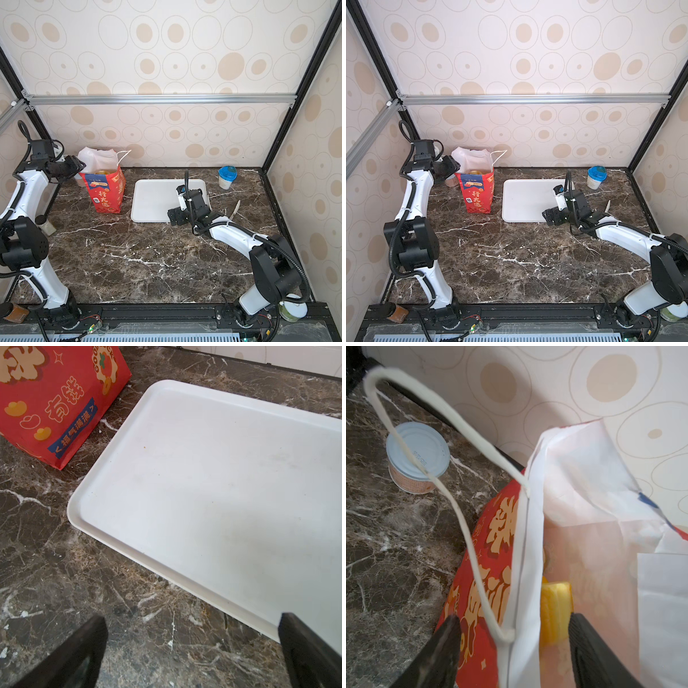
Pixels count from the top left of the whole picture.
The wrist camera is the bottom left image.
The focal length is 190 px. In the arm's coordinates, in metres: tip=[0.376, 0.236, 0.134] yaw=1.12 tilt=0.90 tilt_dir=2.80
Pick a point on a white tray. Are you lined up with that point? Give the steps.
White tray: pixel (245, 479)
Going straight down, the gripper lands at: (207, 616)
Error right in the image ≈ 0.057 m
Error up in the image ≈ 0.151 m
Image right, in the arm's axes = (cos(yaw), sin(yaw)) = (cos(1.12), sin(1.12)) = (0.436, 0.900)
Image up, in the arm's axes = (-sin(yaw), cos(yaw)) = (-0.900, 0.436)
Move = error right × image right + error up × image up = 0.057 × (0.436, 0.900) + 0.151 × (-0.900, 0.436) = (-0.111, 0.117) m
Target = tip + move = (0.376, 0.236) + (-0.111, 0.117) = (0.265, 0.353) m
Distance to move = √((-0.111)² + 0.117²) = 0.161 m
Lined up (within 0.02 m)? 0.161 ≥ 0.02, so no
